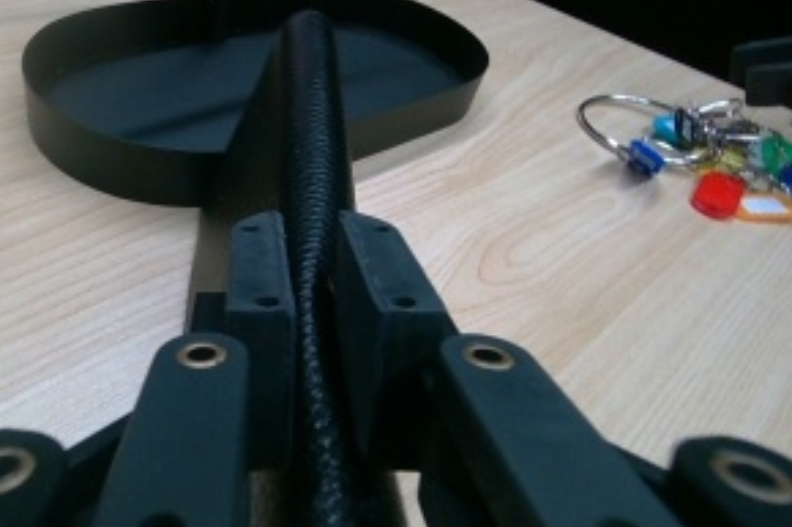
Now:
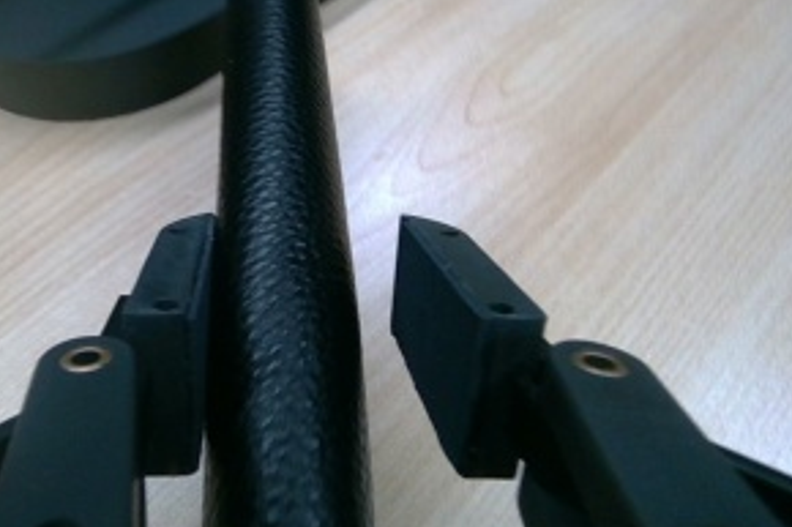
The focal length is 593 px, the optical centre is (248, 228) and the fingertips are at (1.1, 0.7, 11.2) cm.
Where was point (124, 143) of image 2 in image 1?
[179, 230]
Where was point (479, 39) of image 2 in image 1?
[487, 216]
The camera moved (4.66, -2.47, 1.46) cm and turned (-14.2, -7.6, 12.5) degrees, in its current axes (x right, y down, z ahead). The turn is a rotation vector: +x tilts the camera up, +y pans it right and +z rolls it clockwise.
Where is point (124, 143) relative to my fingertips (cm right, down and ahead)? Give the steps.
Match in image 1: (179, 230)
Lens distortion: small
Without the rotation = (179, 230) rotated by (14.2, 7.6, -12.5) degrees = (243, 88)
Shift in x = 243 - 124 = 119 px
Pixels from centre = 243 - 248 = -5 px
Depth = (focal length * move right - pixels from centre * move ahead) / shift = (593 * 4.66 - (-5) * 1.46) / 119 = (2763.38 - (-7.3)) / 119 = 2770.68 / 119 = 23.3 cm
Right of the camera = (x - centre x) * depth / focal length = (124 - 248) * 23.3 / 593 = -4.9 cm
Down from the camera = (y - centre y) * depth / focal length = (143 - 228) * 23.3 / 593 = -3.3 cm
From the fingertips = (right, down, depth) - fingertips = (-4.9, -3.3, 23.3) - (1.1, 0.7, 11.2) = (-6.0, -4.0, 12.1) cm
If I closed now, would that point be between the fingertips? no
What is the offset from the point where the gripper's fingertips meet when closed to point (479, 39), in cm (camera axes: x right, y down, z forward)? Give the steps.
Match in image 1: (487, 216)
Lens distortion: small
Without the rotation = (487, 216) rotated by (14.2, 7.6, -12.5) degrees = (572, -8)
Shift in x = 572 - 479 = 93 px
Pixels from centre = 572 - 248 = 324 px
Depth = (focal length * move right - pixels from centre * move ahead) / shift = (593 * 4.66 - 324 * 1.46) / 93 = (2763.38 - 473.04) / 93 = 2290.34 / 93 = 24.6 cm
Right of the camera = (x - centre x) * depth / focal length = (479 - 248) * 24.6 / 593 = 9.6 cm
Down from the camera = (y - centre y) * depth / focal length = (39 - 228) * 24.6 / 593 = -7.8 cm
From the fingertips = (right, down, depth) - fingertips = (9.6, -7.8, 24.6) - (1.1, 0.7, 11.2) = (8.5, -8.5, 13.4) cm
If I closed now, would that point be between the fingertips? no
